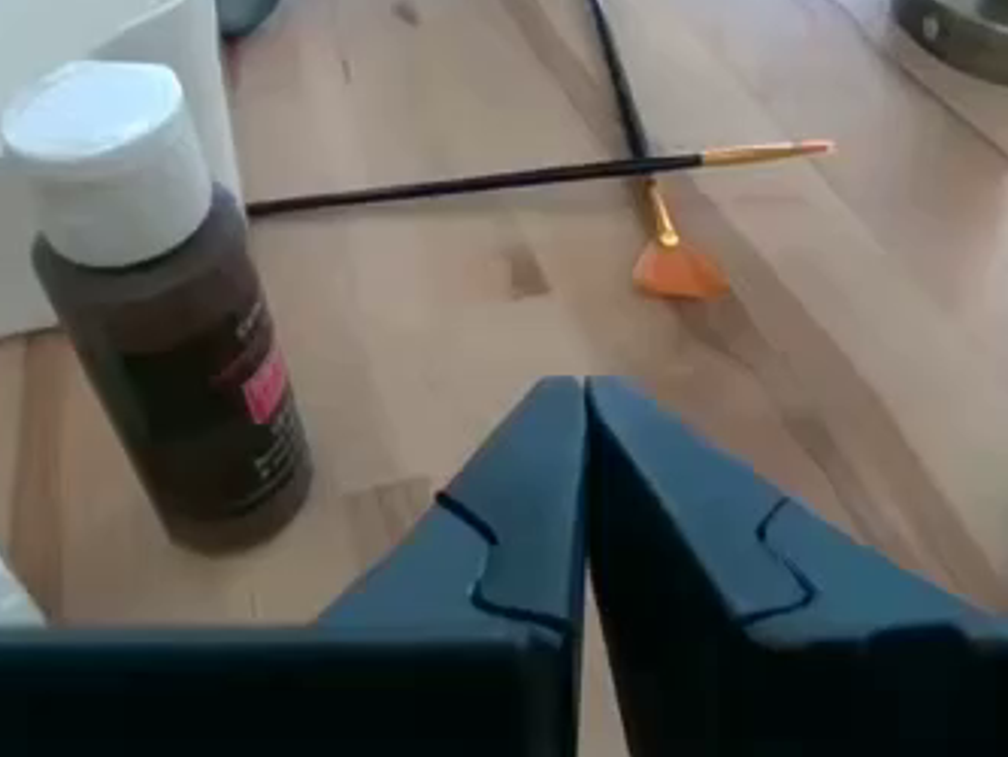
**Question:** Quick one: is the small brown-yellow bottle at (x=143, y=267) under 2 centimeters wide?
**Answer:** no

